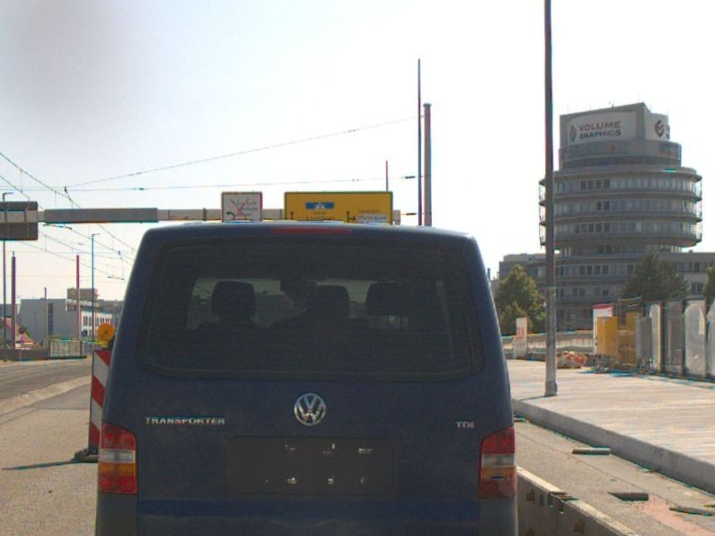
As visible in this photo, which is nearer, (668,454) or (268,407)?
(268,407)

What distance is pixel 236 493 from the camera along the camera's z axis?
5730 millimetres

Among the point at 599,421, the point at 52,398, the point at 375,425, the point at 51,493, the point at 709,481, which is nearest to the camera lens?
the point at 375,425

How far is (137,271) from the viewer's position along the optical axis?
230 inches

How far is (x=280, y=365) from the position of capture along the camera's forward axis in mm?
5841

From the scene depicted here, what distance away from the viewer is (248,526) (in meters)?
5.70

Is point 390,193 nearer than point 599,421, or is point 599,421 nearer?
point 599,421

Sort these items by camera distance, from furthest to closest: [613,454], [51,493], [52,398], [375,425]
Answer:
1. [52,398]
2. [613,454]
3. [51,493]
4. [375,425]

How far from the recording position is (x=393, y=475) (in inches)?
227

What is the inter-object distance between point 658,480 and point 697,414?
626 centimetres

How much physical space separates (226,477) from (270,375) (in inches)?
16.9

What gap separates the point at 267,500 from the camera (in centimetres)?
569

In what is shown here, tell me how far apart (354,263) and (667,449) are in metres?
11.7

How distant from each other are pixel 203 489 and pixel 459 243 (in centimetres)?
143

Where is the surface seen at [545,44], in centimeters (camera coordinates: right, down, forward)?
(371, -419, 2859)

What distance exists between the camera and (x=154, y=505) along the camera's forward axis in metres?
5.74

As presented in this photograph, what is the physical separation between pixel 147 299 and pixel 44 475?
8.87m

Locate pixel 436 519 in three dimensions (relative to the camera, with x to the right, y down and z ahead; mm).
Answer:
(316, 965, 5748)

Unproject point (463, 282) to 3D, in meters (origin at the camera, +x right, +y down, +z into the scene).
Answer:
(0.44, 0.06, 5.94)

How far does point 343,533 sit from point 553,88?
23848mm

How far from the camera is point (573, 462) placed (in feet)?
54.2

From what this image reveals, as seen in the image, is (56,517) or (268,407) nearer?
(268,407)

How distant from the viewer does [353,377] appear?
229 inches
